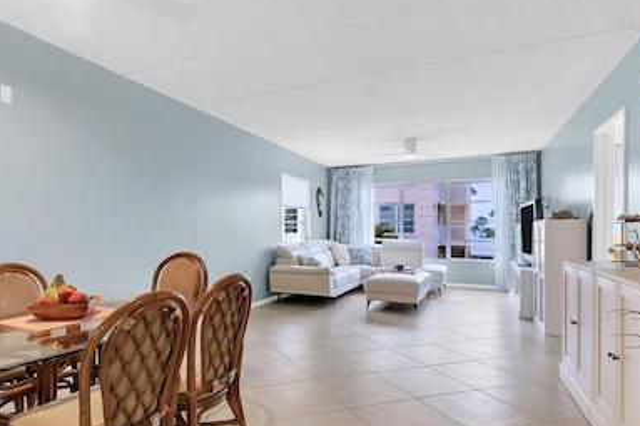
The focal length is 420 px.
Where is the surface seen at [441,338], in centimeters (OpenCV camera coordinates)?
(120, 130, 443)

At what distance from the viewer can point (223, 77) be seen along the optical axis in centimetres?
374

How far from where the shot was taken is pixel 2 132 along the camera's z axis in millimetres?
2534

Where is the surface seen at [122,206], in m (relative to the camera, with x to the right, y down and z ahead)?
(-1.78, -0.06, 3.54)

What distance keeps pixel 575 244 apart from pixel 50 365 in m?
4.66

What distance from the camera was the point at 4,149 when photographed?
2.54 meters

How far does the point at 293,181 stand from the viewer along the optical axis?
292 inches

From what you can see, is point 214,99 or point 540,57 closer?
point 540,57

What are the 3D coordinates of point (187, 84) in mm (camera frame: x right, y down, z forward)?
(-1266, -1197, 3866)

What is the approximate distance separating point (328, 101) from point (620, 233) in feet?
9.03

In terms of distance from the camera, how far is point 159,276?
275 centimetres

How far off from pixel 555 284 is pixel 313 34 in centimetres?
350

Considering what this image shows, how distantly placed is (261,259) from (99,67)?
11.4 ft

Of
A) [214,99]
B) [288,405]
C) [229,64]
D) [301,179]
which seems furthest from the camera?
[301,179]

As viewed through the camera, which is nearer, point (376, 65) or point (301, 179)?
point (376, 65)

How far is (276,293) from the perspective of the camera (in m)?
6.25

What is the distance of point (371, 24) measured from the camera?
289 centimetres

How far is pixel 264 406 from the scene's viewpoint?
2561 mm

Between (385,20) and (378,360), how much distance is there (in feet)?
8.54

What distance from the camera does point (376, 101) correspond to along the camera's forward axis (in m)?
4.59

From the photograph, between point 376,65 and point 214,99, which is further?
point 214,99

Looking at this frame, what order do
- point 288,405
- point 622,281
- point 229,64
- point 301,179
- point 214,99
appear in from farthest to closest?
point 301,179 → point 214,99 → point 229,64 → point 288,405 → point 622,281

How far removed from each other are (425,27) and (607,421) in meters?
2.51
